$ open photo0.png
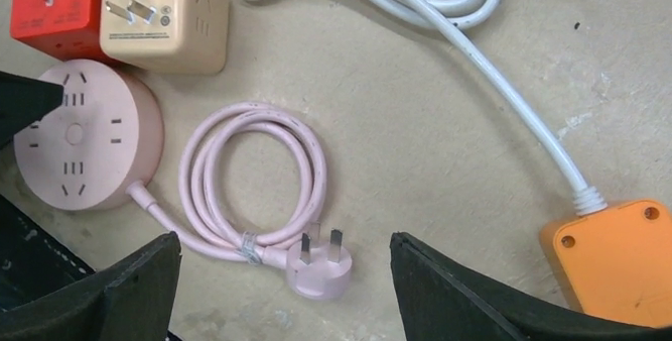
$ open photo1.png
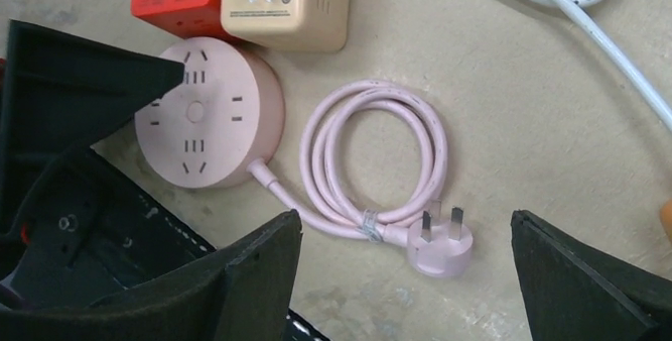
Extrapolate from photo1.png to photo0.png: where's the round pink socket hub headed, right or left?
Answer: left
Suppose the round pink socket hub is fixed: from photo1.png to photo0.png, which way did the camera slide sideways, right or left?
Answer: right
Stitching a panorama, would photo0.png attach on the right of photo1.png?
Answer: yes
